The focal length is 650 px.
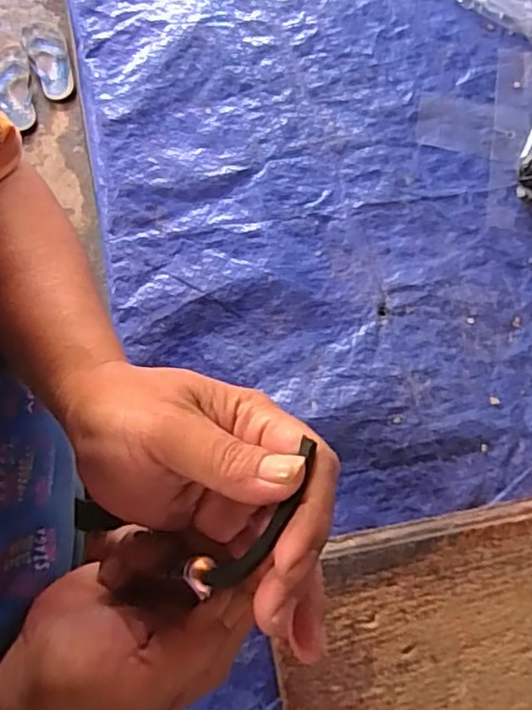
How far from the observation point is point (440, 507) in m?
0.557

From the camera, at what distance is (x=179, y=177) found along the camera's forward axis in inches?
23.66

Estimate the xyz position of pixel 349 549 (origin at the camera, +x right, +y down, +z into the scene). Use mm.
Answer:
(59, 137, 516)

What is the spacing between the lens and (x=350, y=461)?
1.808 ft

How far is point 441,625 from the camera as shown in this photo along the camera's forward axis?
20.07 inches

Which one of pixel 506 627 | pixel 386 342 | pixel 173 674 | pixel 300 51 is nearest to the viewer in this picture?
pixel 173 674

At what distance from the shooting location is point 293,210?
60.5cm

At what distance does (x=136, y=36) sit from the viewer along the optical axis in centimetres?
63.5

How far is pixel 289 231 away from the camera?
59.9 centimetres

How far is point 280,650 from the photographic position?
19.49 inches

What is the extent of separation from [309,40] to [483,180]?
0.236 metres

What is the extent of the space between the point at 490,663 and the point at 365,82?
1.706 feet

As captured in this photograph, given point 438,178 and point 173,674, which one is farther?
point 438,178

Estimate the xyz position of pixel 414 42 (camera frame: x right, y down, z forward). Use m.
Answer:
(0.166, -0.345, 0.679)

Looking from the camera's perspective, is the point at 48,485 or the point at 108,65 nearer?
the point at 48,485

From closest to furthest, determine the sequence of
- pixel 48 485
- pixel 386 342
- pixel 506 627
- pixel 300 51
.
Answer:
pixel 48 485 < pixel 506 627 < pixel 386 342 < pixel 300 51

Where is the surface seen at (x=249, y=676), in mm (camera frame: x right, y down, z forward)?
(-14, 221, 508)

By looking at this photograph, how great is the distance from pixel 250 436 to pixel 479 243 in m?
0.429

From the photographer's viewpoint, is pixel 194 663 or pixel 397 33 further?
pixel 397 33

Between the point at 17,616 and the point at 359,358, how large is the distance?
32.8cm

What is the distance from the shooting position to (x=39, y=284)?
1.116ft

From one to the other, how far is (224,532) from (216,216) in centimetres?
34.8

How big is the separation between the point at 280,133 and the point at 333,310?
0.630ft
